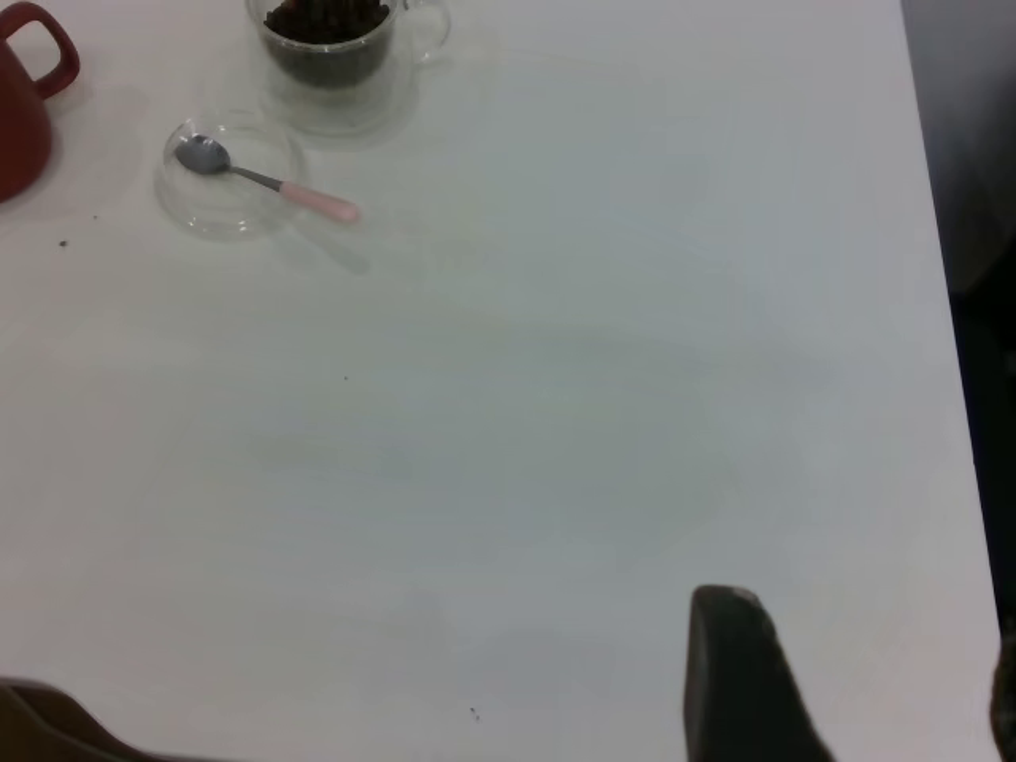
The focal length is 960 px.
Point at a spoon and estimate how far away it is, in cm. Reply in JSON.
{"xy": [202, 154], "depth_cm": 57.8}
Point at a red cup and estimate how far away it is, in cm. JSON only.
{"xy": [26, 134], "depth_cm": 54.6}
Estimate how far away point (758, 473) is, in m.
0.507
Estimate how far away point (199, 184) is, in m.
0.573
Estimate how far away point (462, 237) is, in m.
0.567
